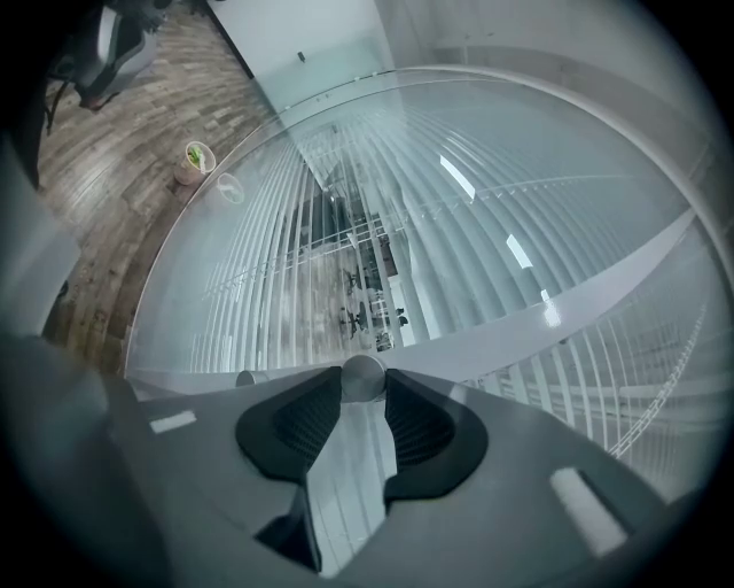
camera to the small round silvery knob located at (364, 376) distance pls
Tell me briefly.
107 millimeters, roughly.
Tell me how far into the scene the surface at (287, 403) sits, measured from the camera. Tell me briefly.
About 62 millimeters.
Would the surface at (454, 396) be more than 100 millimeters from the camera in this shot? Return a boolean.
False
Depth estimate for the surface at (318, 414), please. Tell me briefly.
Its depth is about 83 millimeters.
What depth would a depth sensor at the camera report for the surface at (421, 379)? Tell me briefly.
I'd estimate 89 millimeters.
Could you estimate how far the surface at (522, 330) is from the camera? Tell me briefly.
Maybe 92 millimeters.
